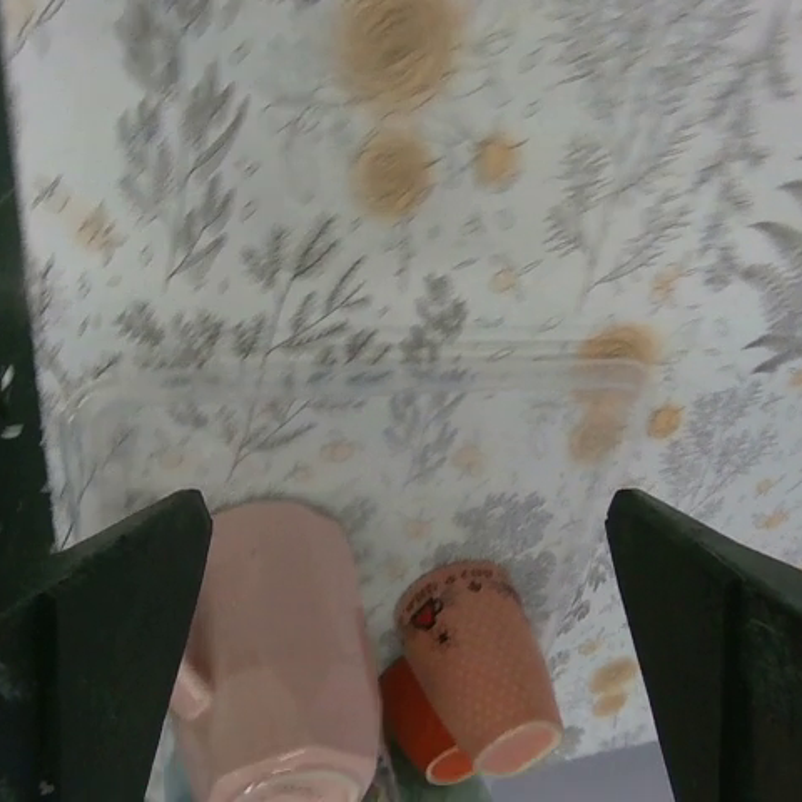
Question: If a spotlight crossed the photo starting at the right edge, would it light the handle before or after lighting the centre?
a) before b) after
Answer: b)

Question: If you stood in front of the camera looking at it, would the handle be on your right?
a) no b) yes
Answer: b)

